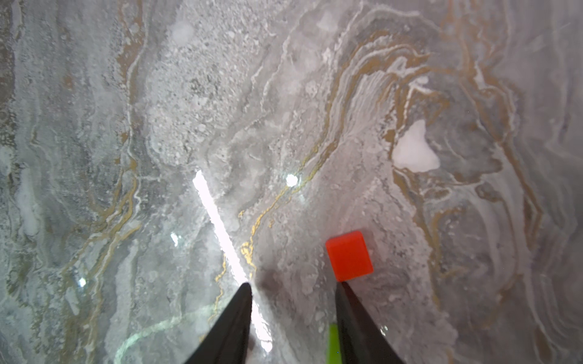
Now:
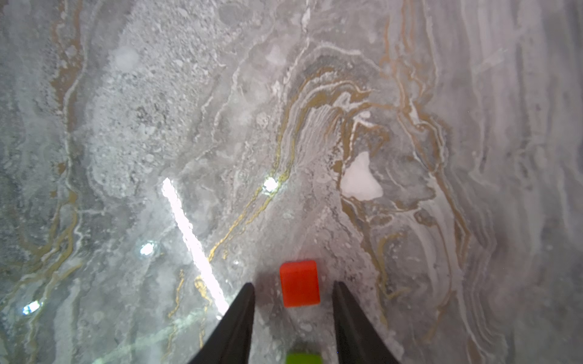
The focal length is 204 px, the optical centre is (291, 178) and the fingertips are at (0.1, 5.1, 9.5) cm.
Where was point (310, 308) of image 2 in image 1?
[355, 281]
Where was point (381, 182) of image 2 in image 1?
[439, 153]
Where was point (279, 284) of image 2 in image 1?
[324, 255]
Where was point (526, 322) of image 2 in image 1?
out of view
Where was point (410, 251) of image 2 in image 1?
[469, 228]
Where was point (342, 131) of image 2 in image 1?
[397, 99]
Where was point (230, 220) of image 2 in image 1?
[276, 190]
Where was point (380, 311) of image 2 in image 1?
[432, 290]
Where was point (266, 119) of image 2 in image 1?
[315, 88]
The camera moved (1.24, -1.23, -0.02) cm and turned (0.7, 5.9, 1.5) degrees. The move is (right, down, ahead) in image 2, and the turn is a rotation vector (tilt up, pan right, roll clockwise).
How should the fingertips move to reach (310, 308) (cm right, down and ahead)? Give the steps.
Same point in image 1: (355, 281)
Lens distortion: small
Corrected for the turn = (355, 281) rotated by (-0.7, -5.9, -1.5) degrees = (336, 280)
Parallax in y = 280 - 308 = -28 px
Pixels from centre = 280 - 178 = 102 px
Depth = (focal length * move down - pixels from centre * move ahead) / parallax = (204 * (-1.23) - 102 * (-0.02)) / (-28) = (-250.92 - (-2.04)) / (-28) = -248.88 / (-28) = 8.9 cm
Right of the camera ≈ 0.8 cm
Down from the camera ≈ 5.3 cm
Offset = (right, down, depth) - fingertips = (0.8, 5.3, 8.9) - (0.1, 5.1, 9.5) = (0.7, 0.2, -0.6) cm
If I closed now, would that point be between the fingertips? yes
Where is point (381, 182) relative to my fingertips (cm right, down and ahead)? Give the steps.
Same point in image 1: (439, 153)
Lens distortion: small
Corrected for the turn = (439, 153) rotated by (-0.7, -5.9, -1.5) degrees = (408, 154)
Parallax in y = 154 - 182 = -28 px
Pixels from centre = 154 - 178 = -24 px
Depth = (focal length * move down - pixels from centre * move ahead) / parallax = (204 * (-1.23) - (-24) * (-0.02)) / (-28) = (-250.92 - 0.48) / (-28) = -251.4 / (-28) = 9.0 cm
Right of the camera = (x - centre x) * depth / focal length = (381 - 291) * 9.0 / 204 = 4.0 cm
Down from the camera = (y - centre y) * depth / focal length = (182 - 178) * 9.0 / 204 = 0.2 cm
Offset = (right, down, depth) - fingertips = (4.0, 0.2, 9.0) - (0.1, 5.1, 9.5) = (3.9, -4.9, -0.5) cm
If I closed now, would that point be between the fingertips? no
